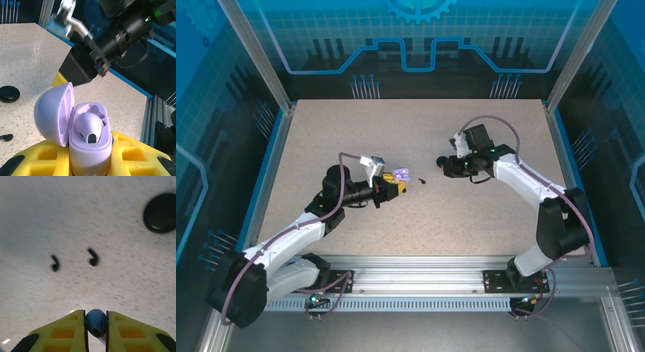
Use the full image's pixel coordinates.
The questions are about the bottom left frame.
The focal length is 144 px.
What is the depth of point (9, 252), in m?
0.328
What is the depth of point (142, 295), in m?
0.195
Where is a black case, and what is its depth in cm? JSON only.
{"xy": [165, 213], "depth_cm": 16.7}
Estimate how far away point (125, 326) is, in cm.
6.9
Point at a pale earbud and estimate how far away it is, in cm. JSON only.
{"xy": [96, 323], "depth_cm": 7.8}
